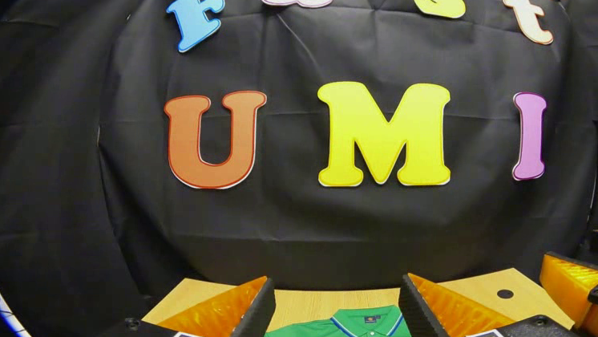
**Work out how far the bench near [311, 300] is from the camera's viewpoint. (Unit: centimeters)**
Around 59 cm.

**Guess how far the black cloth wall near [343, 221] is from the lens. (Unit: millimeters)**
Around 603 mm.

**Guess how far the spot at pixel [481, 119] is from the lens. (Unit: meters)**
Around 0.56 m.

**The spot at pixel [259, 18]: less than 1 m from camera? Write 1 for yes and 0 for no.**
1

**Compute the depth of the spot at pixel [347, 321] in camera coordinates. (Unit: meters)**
Around 0.48 m.

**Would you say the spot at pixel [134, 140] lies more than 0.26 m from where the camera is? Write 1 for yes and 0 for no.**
1

